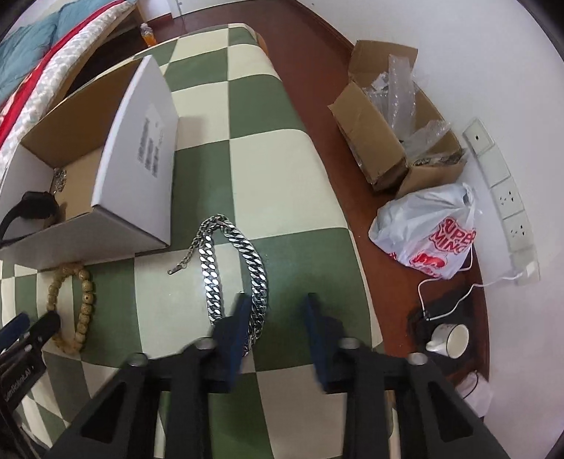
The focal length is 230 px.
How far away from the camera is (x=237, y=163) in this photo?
0.484 feet

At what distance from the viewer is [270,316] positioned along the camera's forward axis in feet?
0.393

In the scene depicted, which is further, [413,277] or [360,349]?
[413,277]

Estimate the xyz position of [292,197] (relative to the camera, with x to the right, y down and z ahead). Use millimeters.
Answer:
(7, -20, 141)

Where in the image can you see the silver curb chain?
(211,276)

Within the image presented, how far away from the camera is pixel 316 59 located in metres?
0.823

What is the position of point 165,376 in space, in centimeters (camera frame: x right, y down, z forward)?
(-4.2, 5.2, 6.1)

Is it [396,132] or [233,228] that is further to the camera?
[396,132]

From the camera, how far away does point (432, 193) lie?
17.17 inches

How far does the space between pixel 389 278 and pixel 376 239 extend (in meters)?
0.111

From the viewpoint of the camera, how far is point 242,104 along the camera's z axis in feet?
0.540

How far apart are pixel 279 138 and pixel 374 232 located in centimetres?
46.8

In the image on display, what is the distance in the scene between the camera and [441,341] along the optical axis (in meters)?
0.416

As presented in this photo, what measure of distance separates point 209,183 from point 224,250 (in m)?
0.046

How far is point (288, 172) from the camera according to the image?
0.146m

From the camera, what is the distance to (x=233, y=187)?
142 mm

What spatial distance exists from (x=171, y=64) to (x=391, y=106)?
0.601 m

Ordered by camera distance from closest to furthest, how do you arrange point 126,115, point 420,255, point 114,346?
point 126,115 → point 114,346 → point 420,255
